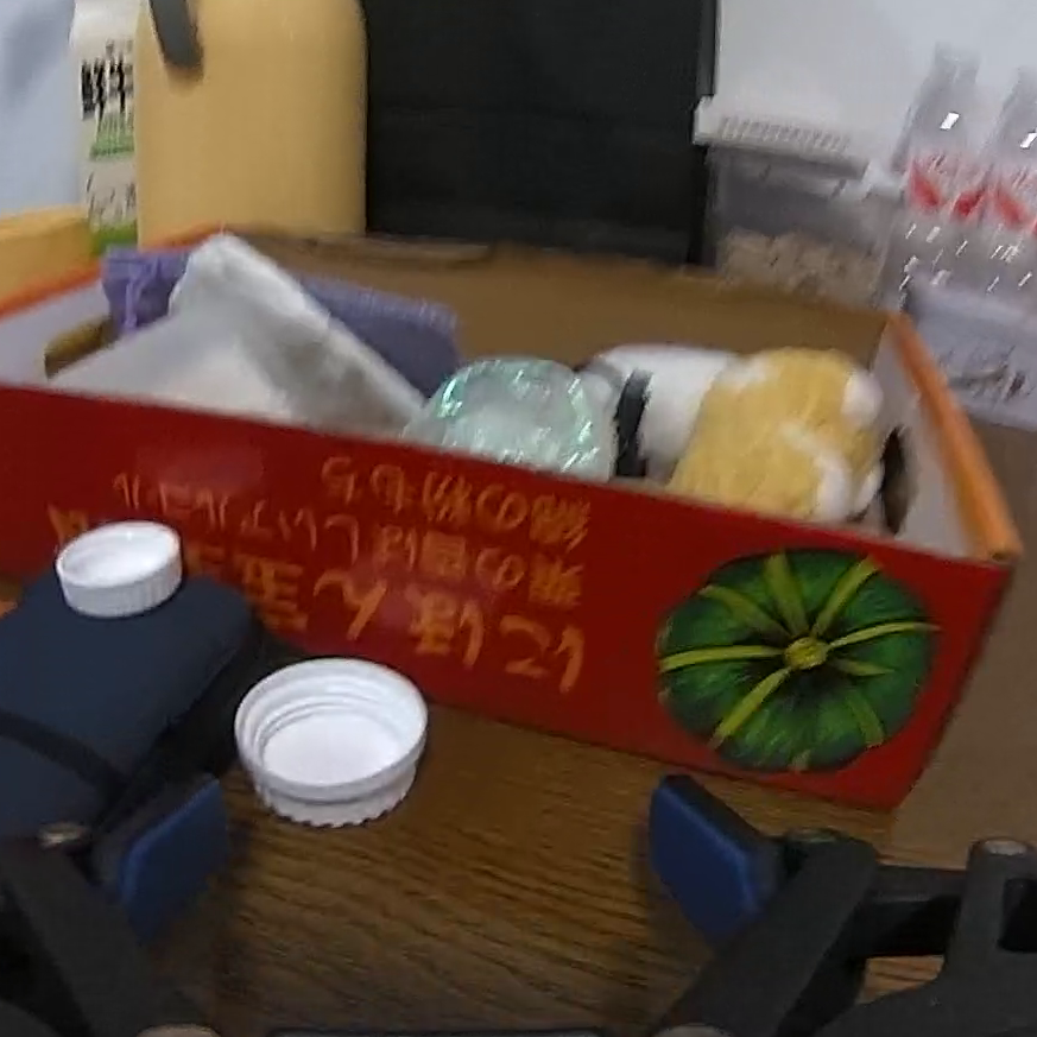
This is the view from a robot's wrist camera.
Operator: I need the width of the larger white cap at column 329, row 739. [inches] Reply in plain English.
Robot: To fit around the larger white cap at column 329, row 739, the fingers should spread 1.6 in.
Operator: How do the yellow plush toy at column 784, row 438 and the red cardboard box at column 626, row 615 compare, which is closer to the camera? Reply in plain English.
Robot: Checking the yellow plush toy at column 784, row 438 against the red cardboard box at column 626, row 615, the one with less depth is the red cardboard box.
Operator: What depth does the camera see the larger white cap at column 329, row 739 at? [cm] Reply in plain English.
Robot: The camera sees the larger white cap at column 329, row 739 at a depth of 18.5 cm.
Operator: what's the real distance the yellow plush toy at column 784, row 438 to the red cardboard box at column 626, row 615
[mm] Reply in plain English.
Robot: The estimated distance from the red cardboard box at column 626, row 615 to the yellow plush toy at column 784, row 438 is 92 mm.
